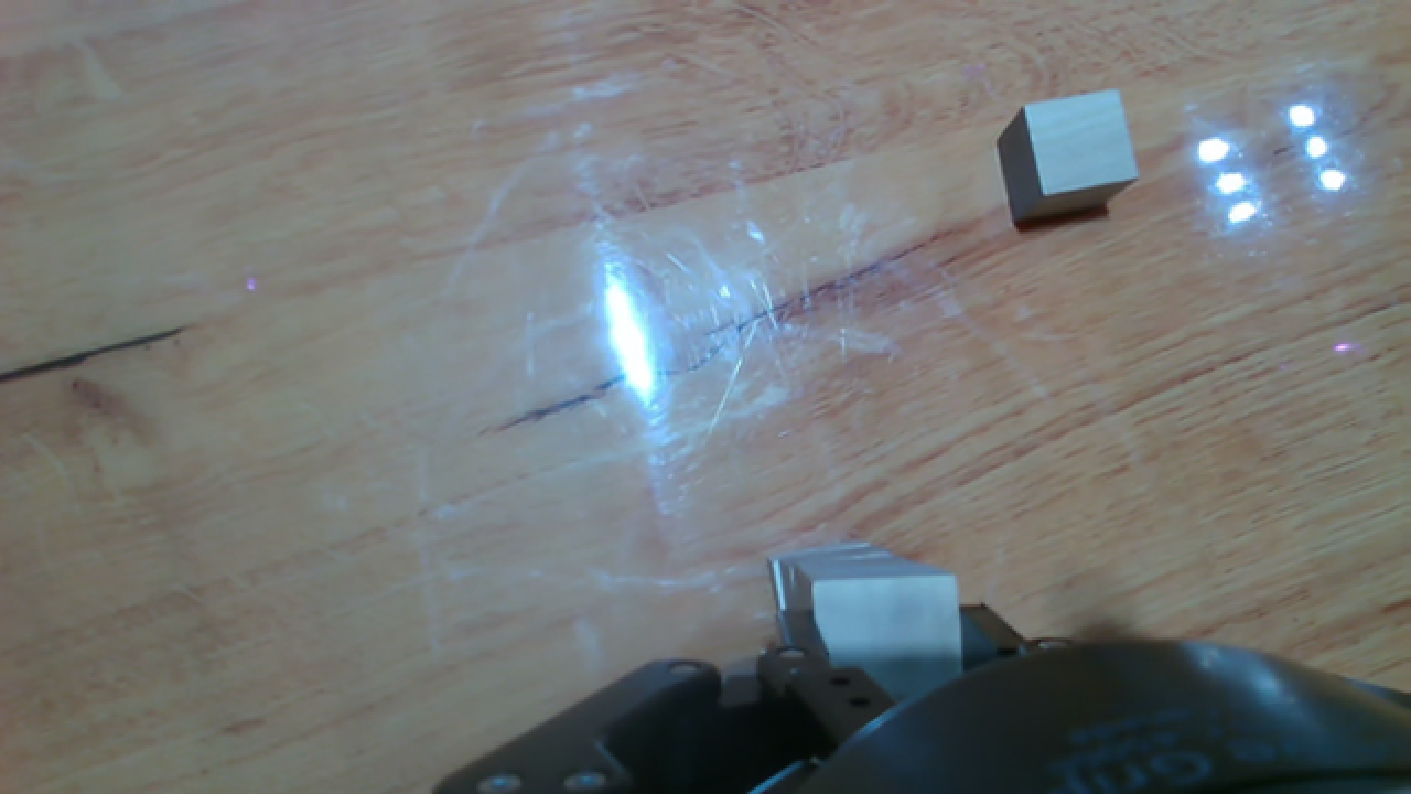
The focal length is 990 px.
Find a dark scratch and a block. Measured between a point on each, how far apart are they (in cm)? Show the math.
Dark scratch: pixel (76, 360), depth ≈ 32.3 cm
Block: pixel (1065, 142), depth ≈ 30.6 cm
Offset across the image ≈ 32.1 cm
Depth offset = 32.3 - 30.6 = 1.7 cm
Straight-line distance = √(offset across the image² + depth offset²) = √(32.1² + 1.7²) = 32.1 cm
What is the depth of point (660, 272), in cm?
33.1
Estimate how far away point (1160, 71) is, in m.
0.341
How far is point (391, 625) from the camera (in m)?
0.318
